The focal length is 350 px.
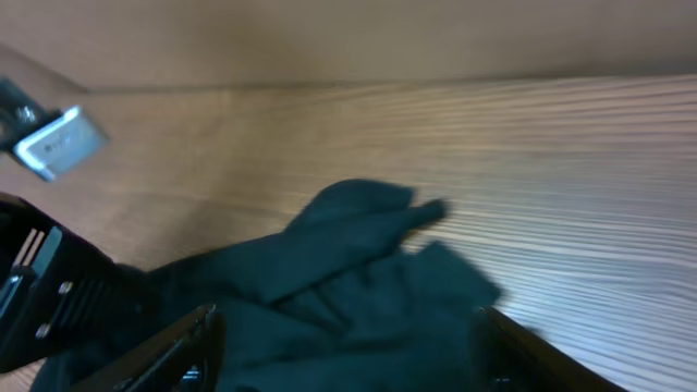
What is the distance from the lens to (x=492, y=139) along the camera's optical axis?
12.05 inches

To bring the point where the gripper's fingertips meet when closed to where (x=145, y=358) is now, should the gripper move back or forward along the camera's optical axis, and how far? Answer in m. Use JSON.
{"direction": "back", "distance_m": 0.032}

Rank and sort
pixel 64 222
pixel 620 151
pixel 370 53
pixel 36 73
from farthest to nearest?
pixel 36 73 > pixel 64 222 > pixel 370 53 > pixel 620 151

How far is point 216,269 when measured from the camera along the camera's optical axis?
13.52 inches

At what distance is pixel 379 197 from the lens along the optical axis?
31.5 cm

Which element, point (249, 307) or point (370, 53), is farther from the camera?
point (370, 53)

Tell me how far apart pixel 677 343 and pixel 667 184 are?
0.104m

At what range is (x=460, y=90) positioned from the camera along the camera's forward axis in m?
0.342

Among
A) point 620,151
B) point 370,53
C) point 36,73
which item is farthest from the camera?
point 36,73

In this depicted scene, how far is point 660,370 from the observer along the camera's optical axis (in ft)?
0.661

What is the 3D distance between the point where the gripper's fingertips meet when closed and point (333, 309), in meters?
0.198

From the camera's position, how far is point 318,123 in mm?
398

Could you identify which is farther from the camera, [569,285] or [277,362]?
[277,362]

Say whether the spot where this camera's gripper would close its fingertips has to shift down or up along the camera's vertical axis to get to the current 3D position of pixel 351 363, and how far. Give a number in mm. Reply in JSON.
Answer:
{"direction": "down", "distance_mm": 89}

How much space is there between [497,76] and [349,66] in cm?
14.7

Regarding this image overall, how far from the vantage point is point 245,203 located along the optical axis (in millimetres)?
387

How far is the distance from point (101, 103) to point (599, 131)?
0.743m

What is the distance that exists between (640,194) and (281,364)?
0.953 ft

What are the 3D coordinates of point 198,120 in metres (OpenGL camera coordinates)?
(-0.204, 0.104, -0.491)

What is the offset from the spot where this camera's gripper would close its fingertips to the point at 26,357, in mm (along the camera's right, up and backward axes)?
(-150, -42, -71)

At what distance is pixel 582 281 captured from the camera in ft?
0.770

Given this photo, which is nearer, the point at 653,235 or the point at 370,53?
the point at 653,235

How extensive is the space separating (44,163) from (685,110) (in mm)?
425

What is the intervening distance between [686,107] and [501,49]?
0.453ft

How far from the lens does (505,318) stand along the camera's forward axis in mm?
81

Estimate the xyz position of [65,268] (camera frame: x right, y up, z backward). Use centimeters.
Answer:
(-13.9, -3.7, -17.4)

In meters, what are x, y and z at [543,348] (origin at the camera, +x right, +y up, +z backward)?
(0.038, -0.030, -0.067)
